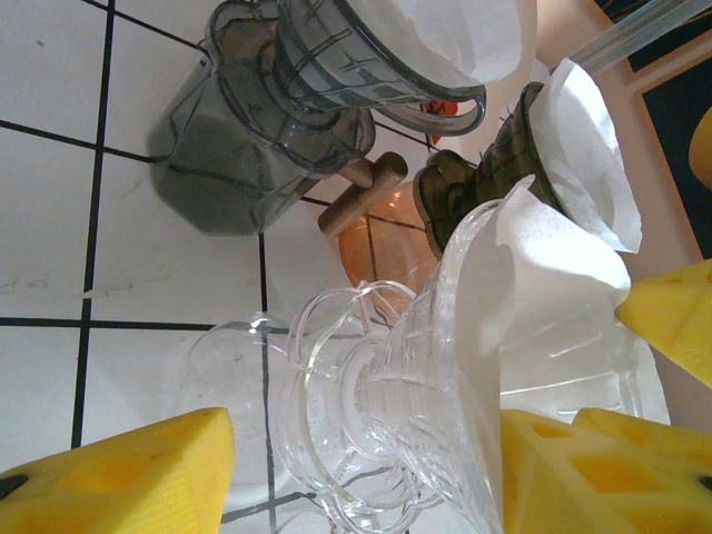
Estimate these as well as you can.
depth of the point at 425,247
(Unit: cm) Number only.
40.3
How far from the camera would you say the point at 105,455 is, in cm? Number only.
7.1
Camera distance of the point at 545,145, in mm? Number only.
205
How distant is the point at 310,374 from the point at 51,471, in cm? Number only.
22.4
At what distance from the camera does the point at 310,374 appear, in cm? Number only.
28.5
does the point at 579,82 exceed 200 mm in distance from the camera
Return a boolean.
True
